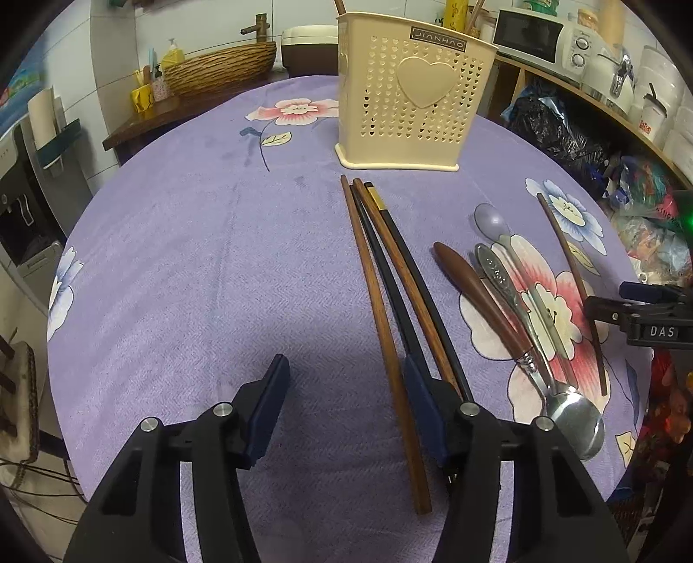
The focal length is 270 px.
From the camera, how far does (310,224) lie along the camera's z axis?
186 millimetres

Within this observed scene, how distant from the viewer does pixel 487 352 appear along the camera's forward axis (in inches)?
5.36

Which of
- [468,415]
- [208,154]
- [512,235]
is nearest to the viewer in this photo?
[468,415]

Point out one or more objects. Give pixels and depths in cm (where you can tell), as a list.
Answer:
- microwave (532, 34)
- woven basket (221, 69)
- cream perforated utensil holder (412, 103): 18.8 cm
- purple flowered tablecloth (195, 259): 16.2 cm

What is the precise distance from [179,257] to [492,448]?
0.670ft

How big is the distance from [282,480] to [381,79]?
0.27 meters

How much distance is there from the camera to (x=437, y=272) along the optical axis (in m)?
0.17

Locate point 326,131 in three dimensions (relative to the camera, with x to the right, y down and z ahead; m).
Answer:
(-0.027, -0.205, 0.296)

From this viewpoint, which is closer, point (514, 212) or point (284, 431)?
point (284, 431)

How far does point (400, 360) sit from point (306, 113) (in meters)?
0.39

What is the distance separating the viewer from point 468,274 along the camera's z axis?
15.3 centimetres

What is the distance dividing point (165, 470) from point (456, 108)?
0.31 metres

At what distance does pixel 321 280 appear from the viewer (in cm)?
15.8

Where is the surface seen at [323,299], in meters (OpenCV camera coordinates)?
(-0.014, 0.005, 0.151)

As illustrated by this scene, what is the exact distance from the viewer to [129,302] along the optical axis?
13.8 centimetres

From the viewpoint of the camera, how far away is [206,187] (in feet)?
0.70

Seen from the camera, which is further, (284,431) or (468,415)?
(284,431)

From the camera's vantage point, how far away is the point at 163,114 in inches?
19.25
